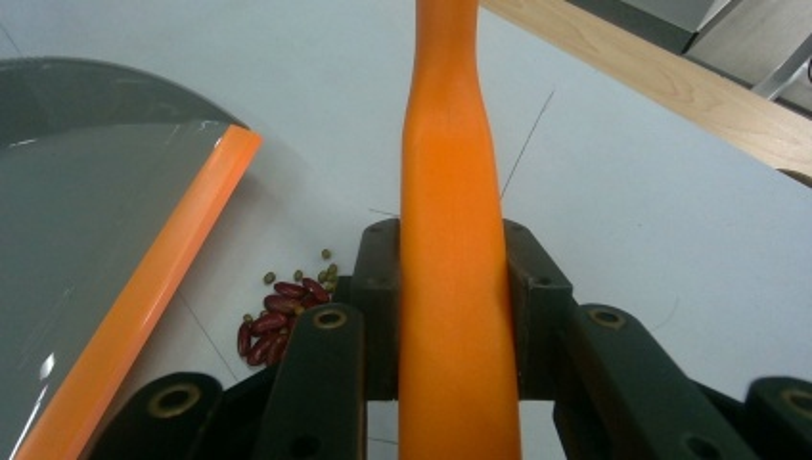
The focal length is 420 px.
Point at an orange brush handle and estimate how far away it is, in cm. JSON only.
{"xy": [458, 391], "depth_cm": 7.4}
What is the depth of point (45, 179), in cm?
22.8
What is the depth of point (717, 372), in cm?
18.2
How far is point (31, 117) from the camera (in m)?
0.239
